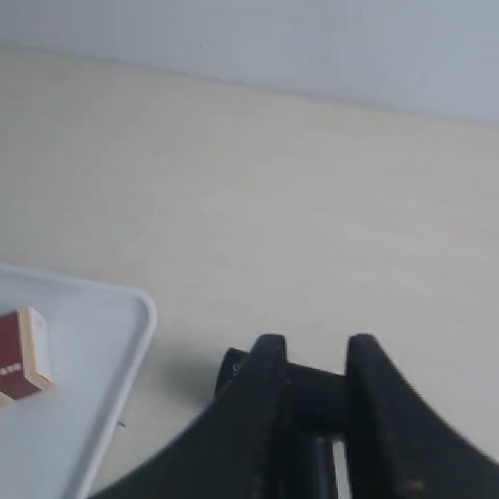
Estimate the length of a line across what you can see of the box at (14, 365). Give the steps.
Actual size: about 6.9 cm
Edges: (10, 313), (18, 398)
Apparent size = sqrt((18 - 10)^2 + (398 - 313)^2) = 85 px
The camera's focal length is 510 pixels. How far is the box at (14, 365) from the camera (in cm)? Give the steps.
Distance = focal length * actual size / apparent size = 510 * 6.9 / 85 = 41.4 cm
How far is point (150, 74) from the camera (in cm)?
61.1
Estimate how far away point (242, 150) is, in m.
0.546
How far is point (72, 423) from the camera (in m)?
0.403
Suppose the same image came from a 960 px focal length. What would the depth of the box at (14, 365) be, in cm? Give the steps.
Distance = focal length * actual size / apparent size = 960 * 6.9 / 85 = 77.9 cm
